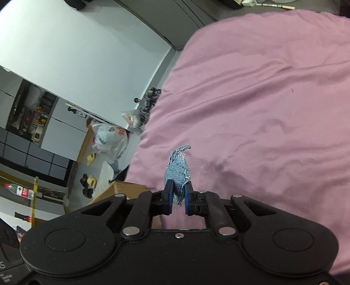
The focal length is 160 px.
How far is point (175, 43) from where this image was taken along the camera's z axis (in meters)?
1.318

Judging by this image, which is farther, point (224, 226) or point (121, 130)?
point (121, 130)

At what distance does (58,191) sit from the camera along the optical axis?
2.201 meters

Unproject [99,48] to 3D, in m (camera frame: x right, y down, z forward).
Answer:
(-0.607, -0.725, 0.970)

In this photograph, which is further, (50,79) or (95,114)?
(95,114)

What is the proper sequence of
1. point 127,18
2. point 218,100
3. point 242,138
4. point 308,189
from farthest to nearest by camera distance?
point 127,18 > point 218,100 > point 242,138 > point 308,189

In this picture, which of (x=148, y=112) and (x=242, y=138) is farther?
(x=148, y=112)

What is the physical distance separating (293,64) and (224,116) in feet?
0.532

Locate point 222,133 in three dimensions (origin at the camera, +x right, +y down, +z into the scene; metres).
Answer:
(0.072, -0.018, 0.267)

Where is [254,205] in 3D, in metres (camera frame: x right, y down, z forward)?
(0.041, 0.033, 0.078)

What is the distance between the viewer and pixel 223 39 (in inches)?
12.95

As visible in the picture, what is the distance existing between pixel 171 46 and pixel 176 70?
1.191 metres

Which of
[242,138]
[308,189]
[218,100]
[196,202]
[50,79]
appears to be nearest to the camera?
[196,202]

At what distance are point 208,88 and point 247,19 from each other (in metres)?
0.226

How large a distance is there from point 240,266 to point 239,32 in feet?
1.373

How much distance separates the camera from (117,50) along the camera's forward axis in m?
1.070

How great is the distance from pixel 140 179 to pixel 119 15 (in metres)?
1.334

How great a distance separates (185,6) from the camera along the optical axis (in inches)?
31.81

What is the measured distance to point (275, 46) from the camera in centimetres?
23.4

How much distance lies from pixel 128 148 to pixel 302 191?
4.346 ft

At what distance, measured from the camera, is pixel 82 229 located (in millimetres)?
50

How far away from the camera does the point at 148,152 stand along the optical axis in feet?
1.263

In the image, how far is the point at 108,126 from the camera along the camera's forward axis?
1.278 metres
